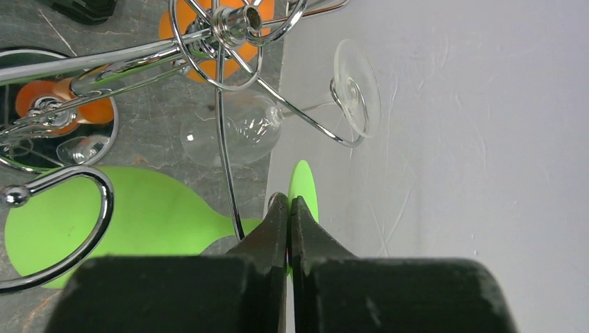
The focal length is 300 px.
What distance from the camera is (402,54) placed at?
0.531 metres

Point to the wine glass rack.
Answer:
[233,21]

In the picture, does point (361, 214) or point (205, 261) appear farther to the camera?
point (361, 214)

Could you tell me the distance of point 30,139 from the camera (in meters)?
0.318

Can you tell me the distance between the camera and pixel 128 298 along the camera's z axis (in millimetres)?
31

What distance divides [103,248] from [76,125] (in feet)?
0.863

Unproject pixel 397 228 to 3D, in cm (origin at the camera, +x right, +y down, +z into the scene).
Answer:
(16.5, 9.6, 47.1)

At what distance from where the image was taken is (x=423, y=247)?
0.441 m

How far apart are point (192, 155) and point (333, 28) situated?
409mm

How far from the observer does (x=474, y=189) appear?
0.415 meters

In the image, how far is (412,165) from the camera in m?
0.476

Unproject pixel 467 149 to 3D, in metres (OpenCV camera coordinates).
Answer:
(0.252, -0.026, 0.433)

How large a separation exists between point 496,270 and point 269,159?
0.424 m

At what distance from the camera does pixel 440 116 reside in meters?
0.467

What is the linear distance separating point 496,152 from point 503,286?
0.574ft

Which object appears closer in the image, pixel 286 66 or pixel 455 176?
pixel 455 176

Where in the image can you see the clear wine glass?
(229, 135)

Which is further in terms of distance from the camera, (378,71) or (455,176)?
(378,71)

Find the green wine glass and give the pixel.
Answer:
(139,208)

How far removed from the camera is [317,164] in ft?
1.951
